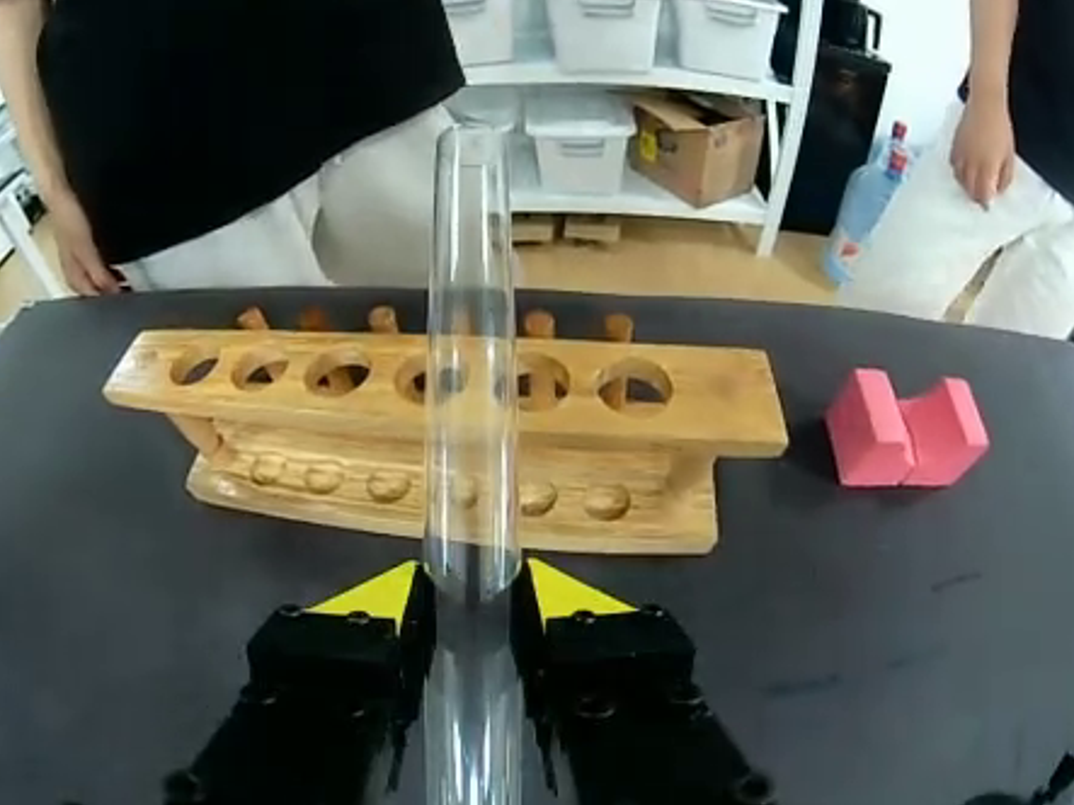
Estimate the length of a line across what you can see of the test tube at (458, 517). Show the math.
Physical span ≈ 1.7 cm
Edge pixels: (427, 517), (515, 517)
Span in pixels = 515 − 427 = 88 px
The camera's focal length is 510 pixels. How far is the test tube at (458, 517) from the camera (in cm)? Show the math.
Depth = focal length × physical span / span in pixels = 510 × 1.7 / 88 = 9.9 cm
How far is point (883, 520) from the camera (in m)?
0.18
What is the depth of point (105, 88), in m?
0.25
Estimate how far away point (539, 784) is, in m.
0.14
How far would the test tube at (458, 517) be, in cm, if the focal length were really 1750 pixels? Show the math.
Depth = focal length × physical span / span in pixels = 1750 × 1.7 / 88 = 33.8 cm
